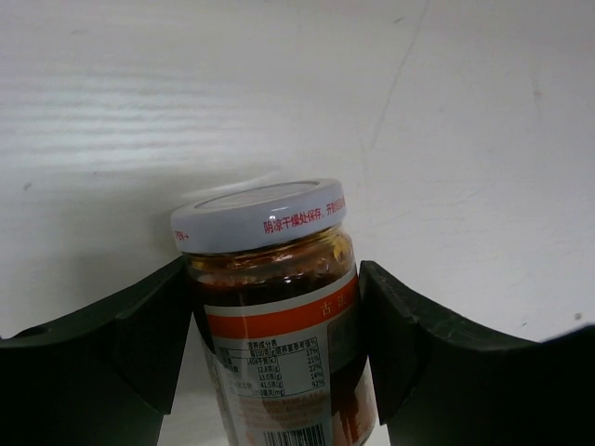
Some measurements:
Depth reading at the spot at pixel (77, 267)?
13.9 centimeters
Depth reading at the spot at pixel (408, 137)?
18.6 centimeters
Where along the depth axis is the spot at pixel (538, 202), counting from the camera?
22.7 centimeters
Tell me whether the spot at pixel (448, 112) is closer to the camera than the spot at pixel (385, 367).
no
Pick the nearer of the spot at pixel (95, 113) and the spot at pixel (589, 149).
the spot at pixel (95, 113)
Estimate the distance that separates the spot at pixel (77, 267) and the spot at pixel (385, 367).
11.7 centimeters
